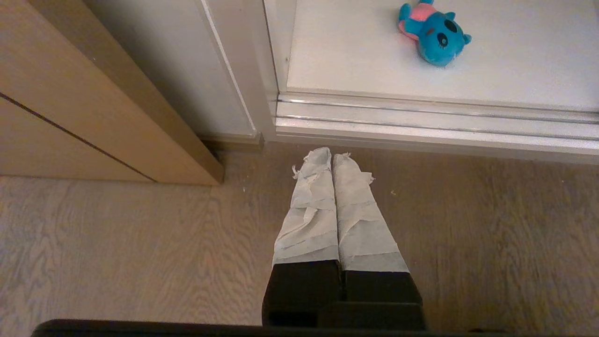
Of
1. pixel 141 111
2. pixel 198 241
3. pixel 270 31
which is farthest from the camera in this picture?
pixel 198 241

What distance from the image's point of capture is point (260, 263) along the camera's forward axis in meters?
0.66

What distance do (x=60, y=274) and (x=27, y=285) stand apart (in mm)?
73

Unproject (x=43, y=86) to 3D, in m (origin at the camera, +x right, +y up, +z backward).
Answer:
(-0.280, 0.094, -0.327)

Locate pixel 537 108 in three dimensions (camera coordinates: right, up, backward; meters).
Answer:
(0.538, 0.146, -0.685)

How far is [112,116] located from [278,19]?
340 mm

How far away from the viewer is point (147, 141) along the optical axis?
459mm

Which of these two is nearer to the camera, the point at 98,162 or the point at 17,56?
the point at 17,56

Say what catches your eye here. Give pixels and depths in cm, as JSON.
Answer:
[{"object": "metal floor track", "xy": [421, 121], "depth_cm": 68.3}, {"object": "wooden floor", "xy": [117, 243], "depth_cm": 68.4}]

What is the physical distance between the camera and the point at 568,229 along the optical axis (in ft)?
2.20

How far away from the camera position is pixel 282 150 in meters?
0.74

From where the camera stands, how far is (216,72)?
0.47 meters

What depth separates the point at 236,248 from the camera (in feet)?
2.21

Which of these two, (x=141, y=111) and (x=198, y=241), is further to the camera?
(x=198, y=241)

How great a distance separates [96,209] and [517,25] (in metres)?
1.10

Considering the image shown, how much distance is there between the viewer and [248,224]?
689mm

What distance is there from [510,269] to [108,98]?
79.3 cm

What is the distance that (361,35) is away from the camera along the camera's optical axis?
0.74 m
